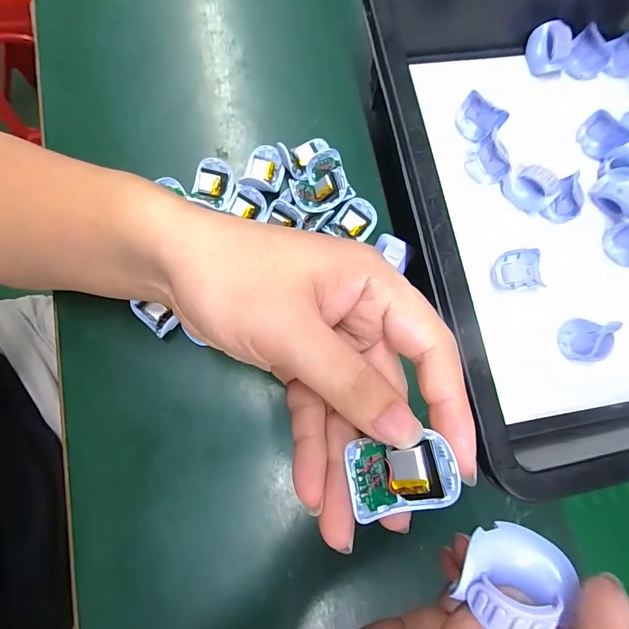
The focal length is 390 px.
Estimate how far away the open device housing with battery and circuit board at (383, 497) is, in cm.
15.1
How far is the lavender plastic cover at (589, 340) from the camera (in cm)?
28.6
